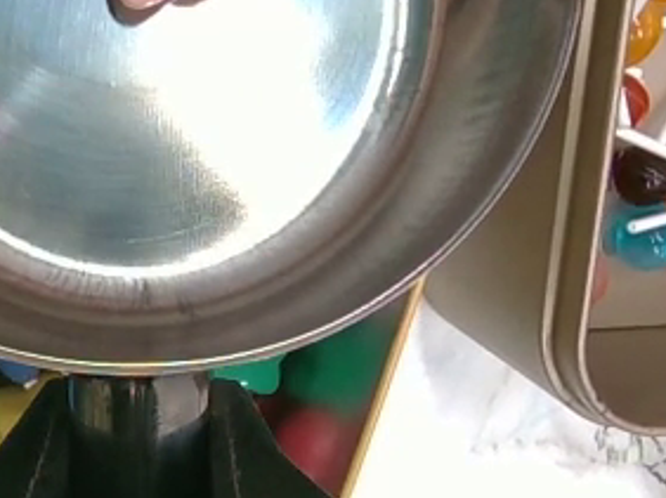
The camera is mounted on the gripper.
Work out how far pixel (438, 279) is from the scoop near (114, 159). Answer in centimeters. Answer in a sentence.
The straight-line distance between pixel (438, 279) and the scoop near (114, 159) is 9.1 centimeters.

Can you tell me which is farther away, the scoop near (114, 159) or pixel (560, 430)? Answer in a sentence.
In terms of distance to the camera, between the scoop near (114, 159) and pixel (560, 430) the larger belongs to pixel (560, 430).

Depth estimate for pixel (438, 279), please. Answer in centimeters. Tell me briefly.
Pixel (438, 279) sits 21.0 centimeters from the camera.

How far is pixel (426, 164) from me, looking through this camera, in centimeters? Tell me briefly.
The distance between the lens and pixel (426, 164) is 14.7 centimeters.

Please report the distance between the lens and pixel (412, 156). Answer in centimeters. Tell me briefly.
In camera coordinates, pixel (412, 156) has a depth of 14.9 centimeters.

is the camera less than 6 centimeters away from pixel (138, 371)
No

